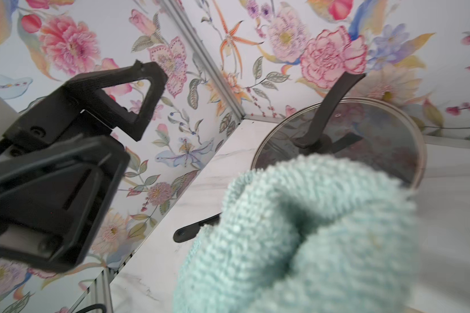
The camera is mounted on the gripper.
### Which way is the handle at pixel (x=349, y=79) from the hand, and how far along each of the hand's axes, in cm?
right by 16.6, up by 6.2 and forward by 28.6

